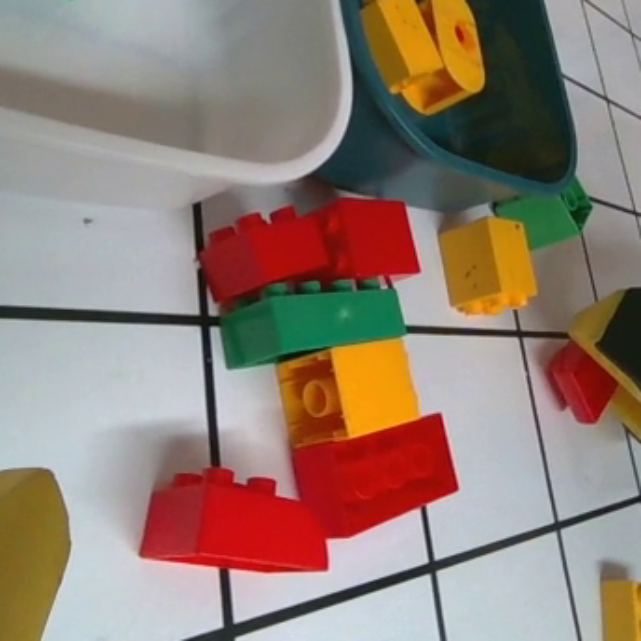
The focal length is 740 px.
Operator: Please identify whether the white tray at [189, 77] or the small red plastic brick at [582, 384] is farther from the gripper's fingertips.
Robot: the small red plastic brick
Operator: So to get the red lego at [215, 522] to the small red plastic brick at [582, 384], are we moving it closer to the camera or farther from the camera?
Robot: farther
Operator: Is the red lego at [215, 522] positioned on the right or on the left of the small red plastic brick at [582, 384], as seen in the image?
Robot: left
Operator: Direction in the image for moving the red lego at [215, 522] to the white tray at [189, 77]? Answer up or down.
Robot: up
